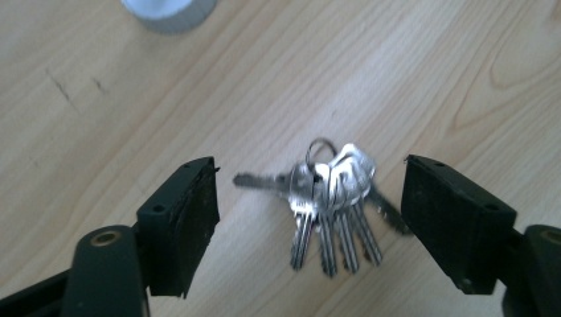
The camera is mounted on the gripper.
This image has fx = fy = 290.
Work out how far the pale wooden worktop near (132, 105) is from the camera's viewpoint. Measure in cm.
17.1 centimeters.
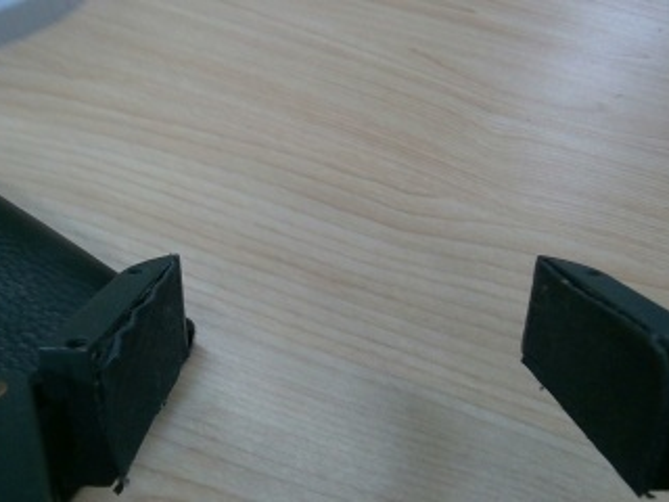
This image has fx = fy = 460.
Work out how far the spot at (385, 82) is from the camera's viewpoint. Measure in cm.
21.4 centimeters.
